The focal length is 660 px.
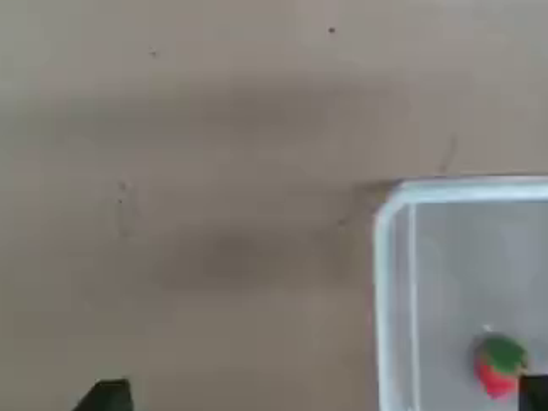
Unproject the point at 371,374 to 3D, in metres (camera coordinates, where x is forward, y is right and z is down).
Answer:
(0.421, 0.063, 0.107)

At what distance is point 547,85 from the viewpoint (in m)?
0.360

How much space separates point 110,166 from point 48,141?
0.134 feet

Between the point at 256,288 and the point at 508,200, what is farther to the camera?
the point at 256,288

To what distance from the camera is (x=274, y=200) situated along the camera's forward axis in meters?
0.404

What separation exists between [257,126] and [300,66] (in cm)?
4.4

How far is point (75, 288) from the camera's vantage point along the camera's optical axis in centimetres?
43.9

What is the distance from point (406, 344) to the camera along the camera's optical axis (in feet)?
1.347

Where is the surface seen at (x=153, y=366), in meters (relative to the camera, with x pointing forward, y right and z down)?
(0.443, -0.075, 0.102)

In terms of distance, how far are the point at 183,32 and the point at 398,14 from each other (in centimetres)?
12.6

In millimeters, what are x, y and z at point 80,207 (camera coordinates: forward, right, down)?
(425, -118, 0)

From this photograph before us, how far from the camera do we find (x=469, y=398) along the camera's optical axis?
0.414 metres

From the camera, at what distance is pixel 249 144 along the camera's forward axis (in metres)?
0.398

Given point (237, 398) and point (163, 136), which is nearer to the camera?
point (163, 136)

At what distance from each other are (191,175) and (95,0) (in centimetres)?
11.7

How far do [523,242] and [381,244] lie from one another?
0.086 metres

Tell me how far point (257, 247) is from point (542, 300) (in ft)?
0.585

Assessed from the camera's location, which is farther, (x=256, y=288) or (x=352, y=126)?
(x=256, y=288)

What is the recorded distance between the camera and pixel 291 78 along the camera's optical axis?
38.5 cm

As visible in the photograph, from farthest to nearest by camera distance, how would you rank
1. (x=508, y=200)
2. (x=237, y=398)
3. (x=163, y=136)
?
(x=237, y=398), (x=163, y=136), (x=508, y=200)

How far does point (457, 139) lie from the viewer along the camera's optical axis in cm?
37.7

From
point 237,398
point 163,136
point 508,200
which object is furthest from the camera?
point 237,398

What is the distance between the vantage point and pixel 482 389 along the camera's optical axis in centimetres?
41.2
